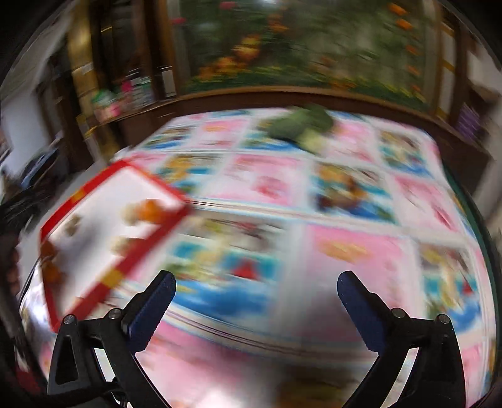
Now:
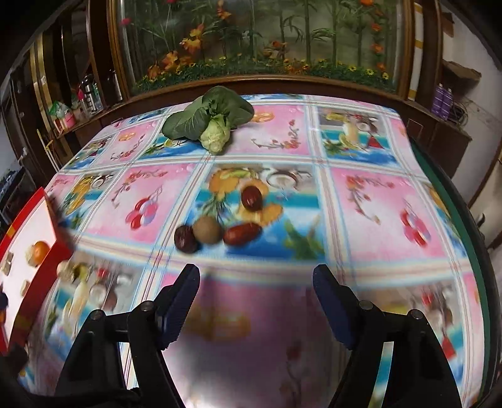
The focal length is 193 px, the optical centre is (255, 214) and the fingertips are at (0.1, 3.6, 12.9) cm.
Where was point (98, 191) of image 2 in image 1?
[205, 168]
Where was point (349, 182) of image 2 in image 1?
[402, 184]
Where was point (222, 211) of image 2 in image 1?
[335, 191]
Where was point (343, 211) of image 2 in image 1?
[402, 200]
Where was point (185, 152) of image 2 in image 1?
[286, 149]
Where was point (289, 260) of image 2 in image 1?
[380, 221]
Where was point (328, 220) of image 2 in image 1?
[395, 204]
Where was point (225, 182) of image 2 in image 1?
[328, 174]
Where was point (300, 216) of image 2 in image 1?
[380, 199]
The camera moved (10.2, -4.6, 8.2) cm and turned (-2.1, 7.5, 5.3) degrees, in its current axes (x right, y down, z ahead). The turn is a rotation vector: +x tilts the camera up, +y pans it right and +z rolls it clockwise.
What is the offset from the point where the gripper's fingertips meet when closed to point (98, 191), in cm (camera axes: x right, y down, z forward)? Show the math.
Same point in image 1: (205, 168)
Lens distortion: too large to triangulate
Depth ≈ 21.7 cm
Right of the camera ≈ -23.4 cm
Down from the camera ≈ -3.5 cm
From the fingertips = (right, down, depth) - fingertips = (-23.4, -3.5, 21.7) - (0.1, 3.6, 12.9) = (-23.5, -7.1, 8.8) cm
Is that point where the fingertips would close? no
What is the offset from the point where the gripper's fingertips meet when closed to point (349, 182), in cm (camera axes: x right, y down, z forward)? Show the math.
Same point in image 1: (402, 184)
Lens distortion: too large to triangulate
Depth ≈ 19.7 cm
Right of the camera ≈ 10.5 cm
Down from the camera ≈ -3.6 cm
From the fingertips = (right, down, depth) - fingertips = (10.5, -3.6, 19.7) - (0.1, 3.6, 12.9) = (10.4, -7.2, 6.8) cm
Is that point where the fingertips would close? no
